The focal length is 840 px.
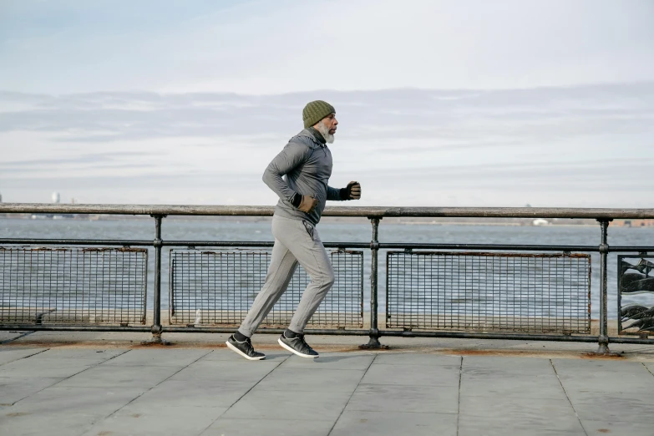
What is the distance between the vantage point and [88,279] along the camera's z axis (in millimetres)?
7746

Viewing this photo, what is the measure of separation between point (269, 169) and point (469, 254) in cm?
200

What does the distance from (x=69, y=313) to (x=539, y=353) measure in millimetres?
4283

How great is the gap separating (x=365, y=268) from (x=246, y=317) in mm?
25824

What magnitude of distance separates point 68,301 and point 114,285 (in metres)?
0.51

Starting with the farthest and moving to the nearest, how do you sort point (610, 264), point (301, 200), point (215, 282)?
point (610, 264), point (215, 282), point (301, 200)

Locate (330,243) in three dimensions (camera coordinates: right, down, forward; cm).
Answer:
(3, 23, 757)

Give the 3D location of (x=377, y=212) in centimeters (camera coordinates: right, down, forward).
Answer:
(43, -5, 715)

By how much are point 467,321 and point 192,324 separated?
2.45 meters

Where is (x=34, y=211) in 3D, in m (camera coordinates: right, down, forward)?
(-2.74, -0.06, 7.89)

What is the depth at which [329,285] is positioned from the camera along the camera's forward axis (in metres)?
6.55

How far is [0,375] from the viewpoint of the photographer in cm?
593

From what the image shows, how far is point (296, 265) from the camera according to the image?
6.84 metres

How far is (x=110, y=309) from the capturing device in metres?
7.84

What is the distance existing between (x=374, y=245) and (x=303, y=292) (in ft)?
2.60

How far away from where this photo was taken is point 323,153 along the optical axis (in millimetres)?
6605

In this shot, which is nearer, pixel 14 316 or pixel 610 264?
pixel 14 316

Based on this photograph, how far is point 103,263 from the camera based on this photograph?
25.4ft

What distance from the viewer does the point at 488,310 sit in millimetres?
7438

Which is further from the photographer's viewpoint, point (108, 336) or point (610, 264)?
point (610, 264)

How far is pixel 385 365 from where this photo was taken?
6.45 m

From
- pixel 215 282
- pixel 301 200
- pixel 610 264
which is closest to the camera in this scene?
pixel 301 200
